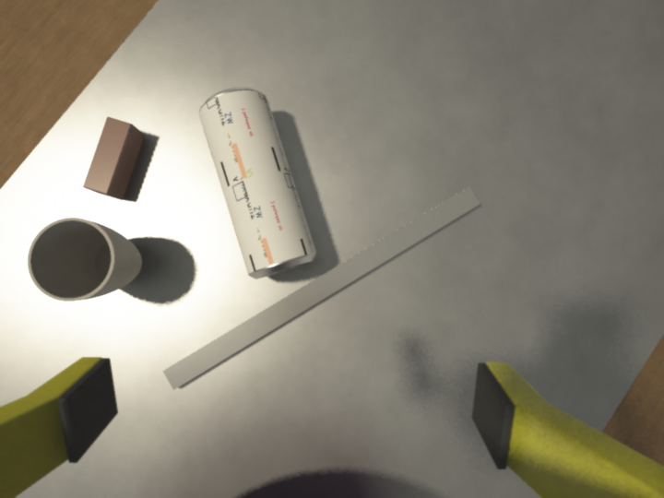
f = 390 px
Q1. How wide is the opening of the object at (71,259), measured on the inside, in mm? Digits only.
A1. 50

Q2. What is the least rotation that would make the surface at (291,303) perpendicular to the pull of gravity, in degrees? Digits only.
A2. 0

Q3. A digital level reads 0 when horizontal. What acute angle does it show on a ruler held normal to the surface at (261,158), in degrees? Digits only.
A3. 69

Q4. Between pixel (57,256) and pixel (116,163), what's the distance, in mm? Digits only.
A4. 79

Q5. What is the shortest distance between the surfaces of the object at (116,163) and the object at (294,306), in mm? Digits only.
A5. 134

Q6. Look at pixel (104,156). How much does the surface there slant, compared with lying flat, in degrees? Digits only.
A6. 0

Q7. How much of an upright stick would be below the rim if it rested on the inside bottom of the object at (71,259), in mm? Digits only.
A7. 58

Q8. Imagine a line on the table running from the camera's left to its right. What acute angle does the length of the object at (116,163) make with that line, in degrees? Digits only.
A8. 74

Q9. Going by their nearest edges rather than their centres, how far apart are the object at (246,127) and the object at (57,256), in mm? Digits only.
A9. 73

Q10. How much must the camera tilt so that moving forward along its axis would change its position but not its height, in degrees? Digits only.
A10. 85

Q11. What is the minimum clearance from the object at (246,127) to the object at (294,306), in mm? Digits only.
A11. 15

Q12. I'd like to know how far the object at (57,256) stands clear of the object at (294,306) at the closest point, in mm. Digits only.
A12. 70

